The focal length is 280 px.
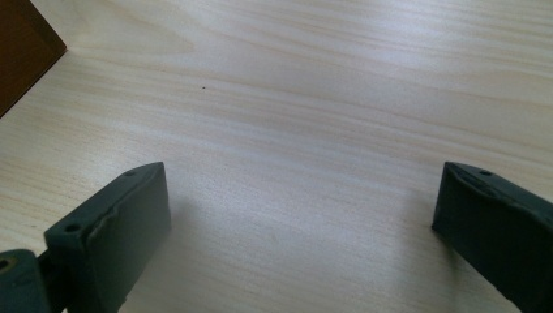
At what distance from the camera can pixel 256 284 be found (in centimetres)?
9.0

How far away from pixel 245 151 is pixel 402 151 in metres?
0.06

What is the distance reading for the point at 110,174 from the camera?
108 millimetres

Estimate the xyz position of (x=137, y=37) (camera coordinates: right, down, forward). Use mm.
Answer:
(-69, -60, 141)

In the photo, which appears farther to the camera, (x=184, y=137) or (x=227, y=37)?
(x=227, y=37)

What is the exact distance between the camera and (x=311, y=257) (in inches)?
3.68

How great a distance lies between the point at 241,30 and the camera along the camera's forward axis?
0.14 meters

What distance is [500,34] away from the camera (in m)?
0.14

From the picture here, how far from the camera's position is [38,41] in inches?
4.90

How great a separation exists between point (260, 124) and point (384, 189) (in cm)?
5.5

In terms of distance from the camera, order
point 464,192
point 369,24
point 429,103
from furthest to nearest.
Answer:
point 369,24
point 429,103
point 464,192

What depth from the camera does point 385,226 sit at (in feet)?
0.32

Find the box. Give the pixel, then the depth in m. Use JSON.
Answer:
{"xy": [22, 55], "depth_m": 0.121}

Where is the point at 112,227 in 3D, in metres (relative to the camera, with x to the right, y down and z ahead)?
(-0.034, 0.015, 0.059)

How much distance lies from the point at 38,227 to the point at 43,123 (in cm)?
4.6

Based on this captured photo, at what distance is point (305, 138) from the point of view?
11.4cm

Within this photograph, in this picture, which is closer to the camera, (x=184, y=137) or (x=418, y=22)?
(x=184, y=137)

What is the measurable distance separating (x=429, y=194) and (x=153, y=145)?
10.7 cm
